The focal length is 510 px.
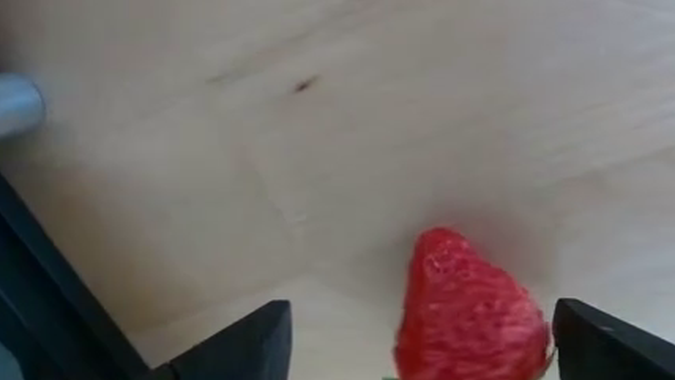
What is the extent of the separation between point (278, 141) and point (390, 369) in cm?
6.2

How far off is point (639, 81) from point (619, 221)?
0.029m

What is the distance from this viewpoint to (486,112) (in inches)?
3.84

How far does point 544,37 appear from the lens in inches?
3.62

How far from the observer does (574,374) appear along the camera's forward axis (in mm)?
86

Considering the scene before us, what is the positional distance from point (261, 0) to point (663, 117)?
78 mm

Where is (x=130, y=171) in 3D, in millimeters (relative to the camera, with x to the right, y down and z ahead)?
(-43, -4, 109)

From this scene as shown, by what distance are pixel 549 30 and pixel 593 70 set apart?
0.037ft

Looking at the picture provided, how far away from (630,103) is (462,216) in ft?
0.124

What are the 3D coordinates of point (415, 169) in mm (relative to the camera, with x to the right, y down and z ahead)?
(16, -4, 103)

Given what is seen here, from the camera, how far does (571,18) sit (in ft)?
0.297

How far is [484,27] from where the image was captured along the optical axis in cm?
9.3

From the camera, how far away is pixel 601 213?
0.337 feet

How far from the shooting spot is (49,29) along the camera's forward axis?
0.328 feet

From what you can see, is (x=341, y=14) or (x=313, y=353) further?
(x=313, y=353)

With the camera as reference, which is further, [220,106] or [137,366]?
[137,366]

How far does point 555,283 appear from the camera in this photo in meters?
0.109

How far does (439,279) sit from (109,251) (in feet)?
0.244

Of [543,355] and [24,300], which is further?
[24,300]

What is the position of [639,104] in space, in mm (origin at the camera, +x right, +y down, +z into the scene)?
(57, -16, 94)

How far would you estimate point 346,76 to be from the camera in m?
0.098
